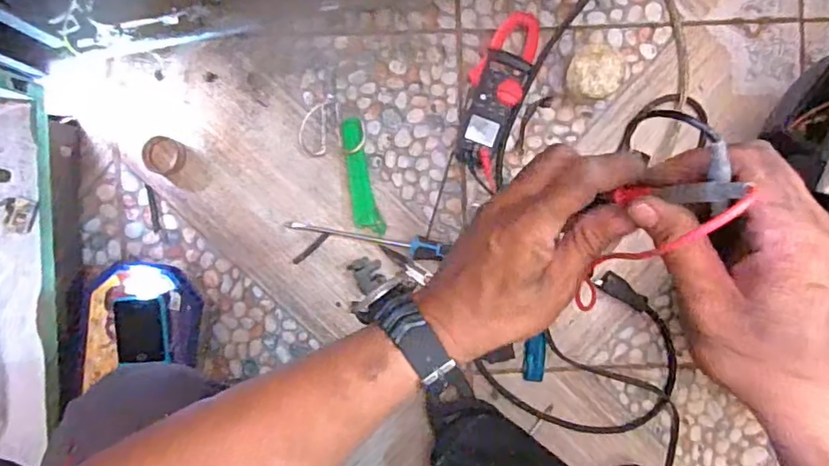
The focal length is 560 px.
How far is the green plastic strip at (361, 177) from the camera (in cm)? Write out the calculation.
Edge pixels: (345, 118), (372, 233)
Real span ≈ 13.9 cm
Span in pixels = √((372 − 345)² + (233 − 118)²) = 118 px
Depth = focal length × real span / span in pixels = 560 × 13.9 / 118 = 66.0 cm
